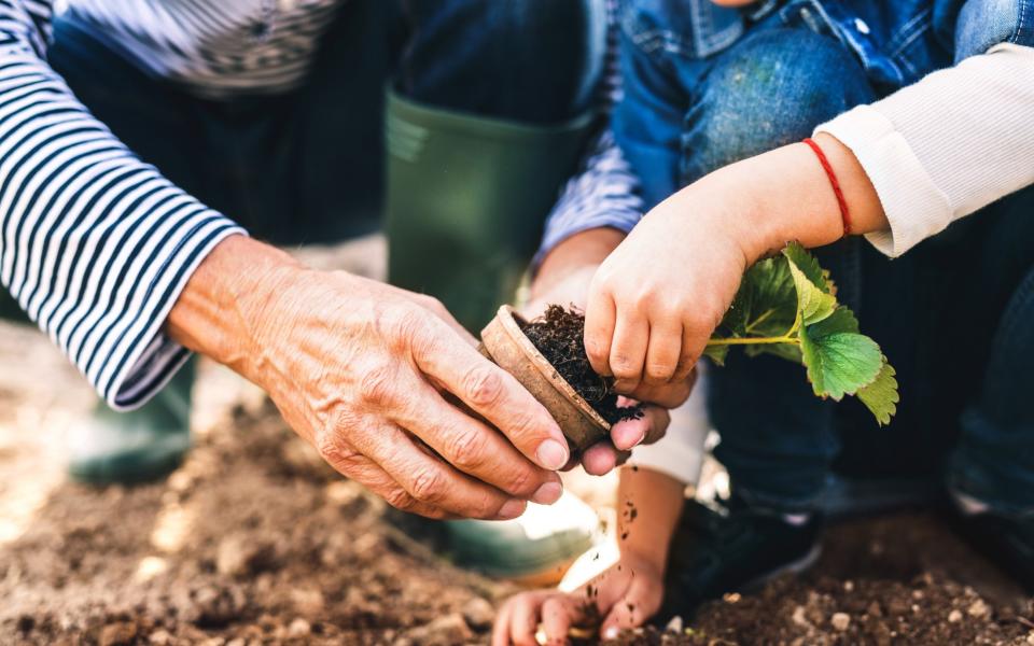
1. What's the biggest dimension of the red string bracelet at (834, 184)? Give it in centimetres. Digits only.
5.2
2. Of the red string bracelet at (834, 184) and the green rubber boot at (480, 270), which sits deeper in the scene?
green rubber boot
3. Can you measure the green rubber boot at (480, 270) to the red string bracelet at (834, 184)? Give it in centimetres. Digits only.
36.5
